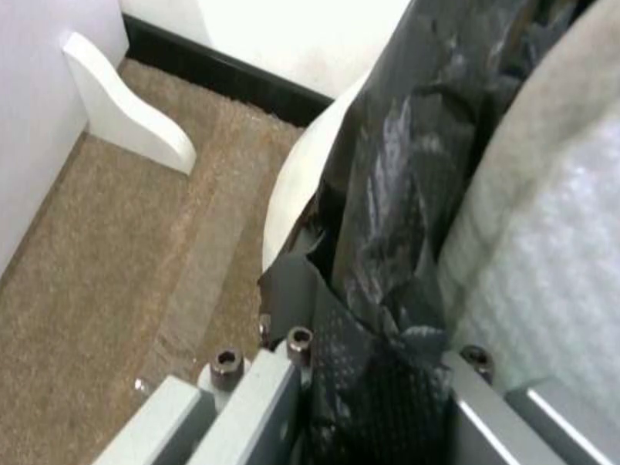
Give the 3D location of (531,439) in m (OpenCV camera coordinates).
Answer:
(0.044, 0.031, 0.075)

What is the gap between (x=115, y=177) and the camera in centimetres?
44.9

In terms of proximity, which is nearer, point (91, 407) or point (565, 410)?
point (565, 410)

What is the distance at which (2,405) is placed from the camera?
13.33 inches

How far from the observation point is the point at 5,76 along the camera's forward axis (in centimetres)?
33.1

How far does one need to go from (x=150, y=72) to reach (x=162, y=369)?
1.031 ft

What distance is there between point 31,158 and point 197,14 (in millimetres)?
226

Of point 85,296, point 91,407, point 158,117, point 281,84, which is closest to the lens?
point 91,407

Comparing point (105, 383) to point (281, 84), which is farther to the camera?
point (281, 84)

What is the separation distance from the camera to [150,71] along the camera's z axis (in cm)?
51.6

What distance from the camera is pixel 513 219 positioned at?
0.101 meters

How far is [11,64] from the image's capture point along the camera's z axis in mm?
334

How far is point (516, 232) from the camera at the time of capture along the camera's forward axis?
100 mm

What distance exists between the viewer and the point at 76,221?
419 millimetres

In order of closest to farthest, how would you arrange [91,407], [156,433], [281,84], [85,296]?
1. [156,433]
2. [91,407]
3. [85,296]
4. [281,84]

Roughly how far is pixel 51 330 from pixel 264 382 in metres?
0.389

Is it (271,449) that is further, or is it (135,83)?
(135,83)

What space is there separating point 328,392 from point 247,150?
1.420 feet

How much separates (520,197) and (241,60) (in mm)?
445

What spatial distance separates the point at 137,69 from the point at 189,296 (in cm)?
26.7

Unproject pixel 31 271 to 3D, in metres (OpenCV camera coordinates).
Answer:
(-0.304, 0.031, 0.390)

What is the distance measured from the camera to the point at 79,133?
0.443m

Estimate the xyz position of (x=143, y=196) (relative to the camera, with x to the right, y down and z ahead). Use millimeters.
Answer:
(-203, -33, 447)
